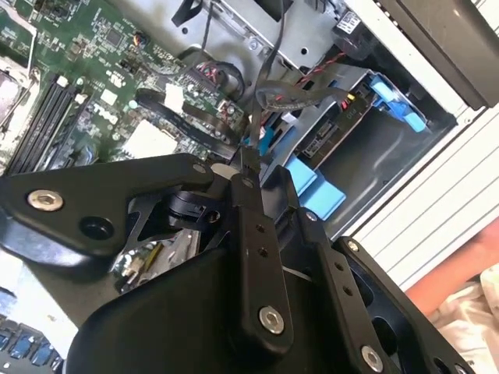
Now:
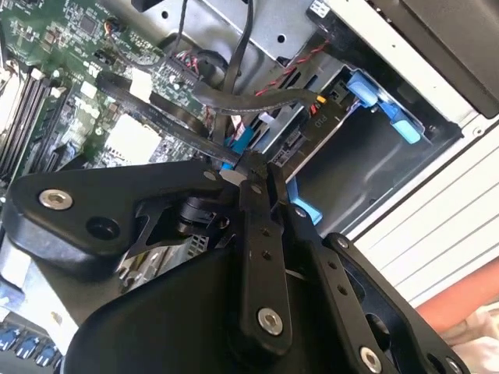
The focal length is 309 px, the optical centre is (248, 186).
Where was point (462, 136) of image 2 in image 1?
[457, 124]
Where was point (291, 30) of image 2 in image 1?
[312, 45]
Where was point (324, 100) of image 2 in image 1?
[353, 97]
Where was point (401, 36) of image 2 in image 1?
[415, 47]
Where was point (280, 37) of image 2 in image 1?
[303, 50]
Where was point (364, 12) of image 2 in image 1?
[390, 29]
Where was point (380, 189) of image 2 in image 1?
[391, 172]
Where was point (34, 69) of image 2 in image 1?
[61, 77]
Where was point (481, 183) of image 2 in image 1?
[450, 178]
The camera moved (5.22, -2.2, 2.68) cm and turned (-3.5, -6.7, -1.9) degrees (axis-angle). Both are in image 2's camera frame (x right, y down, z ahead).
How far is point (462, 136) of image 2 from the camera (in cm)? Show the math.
In image 1: (457, 124)
Lens distortion: small
Without the rotation = (457, 124) rotated by (3.5, 6.7, 1.9) degrees = (521, 106)
Parallax in x = 521 - 462 = 59 px
Pixels from centre = 521 - 248 = 273 px
Depth = (focal length * move right - pixels from centre * move ahead) / parallax = (309 * 5.22 - 273 * 2.68) / 59 = (1612.98 - 731.64) / 59 = 881.34 / 59 = 14.9 cm
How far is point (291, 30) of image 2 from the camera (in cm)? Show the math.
In image 1: (312, 45)
Lens distortion: small
Without the rotation = (312, 45) rotated by (3.5, 6.7, 1.9) degrees = (359, 19)
Parallax in x = 359 - 291 = 68 px
Pixels from centre = 359 - 248 = 111 px
Depth = (focal length * move right - pixels from centre * move ahead) / parallax = (309 * 5.22 - 111 * 2.68) / 68 = (1612.98 - 297.48) / 68 = 1315.5 / 68 = 19.3 cm
